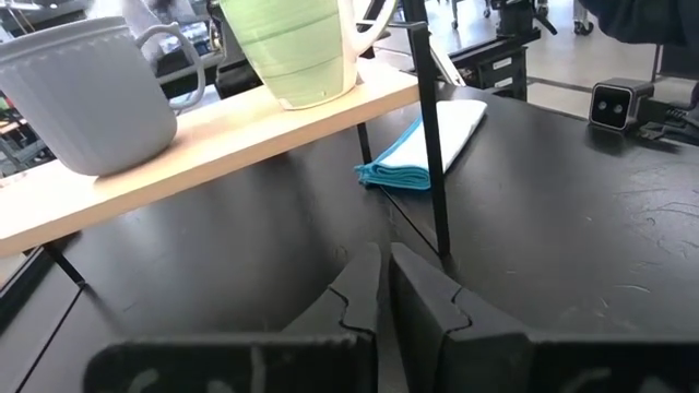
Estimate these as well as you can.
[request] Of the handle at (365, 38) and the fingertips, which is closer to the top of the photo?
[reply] The handle at (365, 38) is closer to the top edge than the fingertips.
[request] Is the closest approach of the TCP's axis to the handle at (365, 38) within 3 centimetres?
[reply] nope
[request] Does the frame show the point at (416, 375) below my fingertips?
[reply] Yep.
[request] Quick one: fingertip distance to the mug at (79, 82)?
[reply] Roughly 22.4 centimetres.
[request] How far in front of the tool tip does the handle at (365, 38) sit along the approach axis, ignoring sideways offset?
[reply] 17.4 centimetres in the pointing direction.
